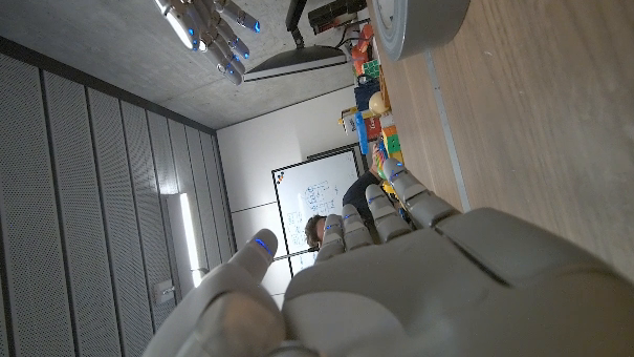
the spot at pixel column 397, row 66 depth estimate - 42 cm
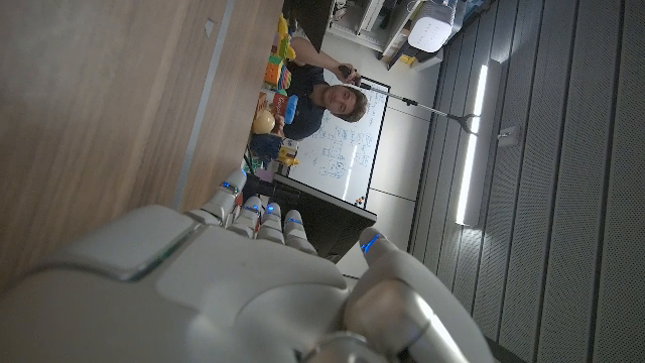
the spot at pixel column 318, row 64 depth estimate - 105 cm
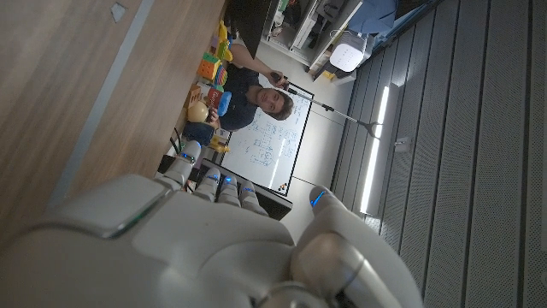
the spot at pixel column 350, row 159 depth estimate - 208 cm
